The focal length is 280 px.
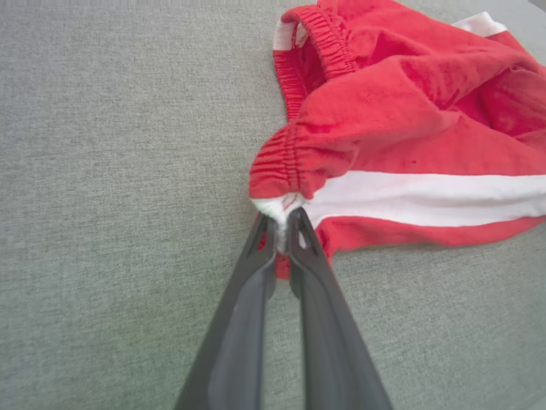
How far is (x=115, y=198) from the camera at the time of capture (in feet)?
0.42

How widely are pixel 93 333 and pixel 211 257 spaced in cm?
5.6

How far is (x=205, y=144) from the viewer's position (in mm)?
149

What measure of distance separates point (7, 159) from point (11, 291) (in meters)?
0.06

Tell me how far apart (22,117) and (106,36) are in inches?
2.79

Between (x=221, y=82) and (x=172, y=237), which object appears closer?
(x=172, y=237)

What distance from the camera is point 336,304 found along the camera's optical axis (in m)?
0.07

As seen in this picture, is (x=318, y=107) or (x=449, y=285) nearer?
(x=318, y=107)

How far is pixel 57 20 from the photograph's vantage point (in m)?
0.16

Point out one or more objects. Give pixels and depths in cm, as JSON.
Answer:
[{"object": "elastic waistband", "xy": [277, 165], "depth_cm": 9.5}]

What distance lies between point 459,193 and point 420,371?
0.10m

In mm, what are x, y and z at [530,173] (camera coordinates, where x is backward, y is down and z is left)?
(-171, -20, -164)

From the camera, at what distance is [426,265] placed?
0.16 metres

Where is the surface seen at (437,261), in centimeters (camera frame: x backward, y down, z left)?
(-16.4, 3.3, -9.7)

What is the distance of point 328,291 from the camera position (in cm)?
7.0

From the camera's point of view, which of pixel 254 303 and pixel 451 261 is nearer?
pixel 254 303

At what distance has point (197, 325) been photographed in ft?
0.40

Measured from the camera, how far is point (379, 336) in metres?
0.14
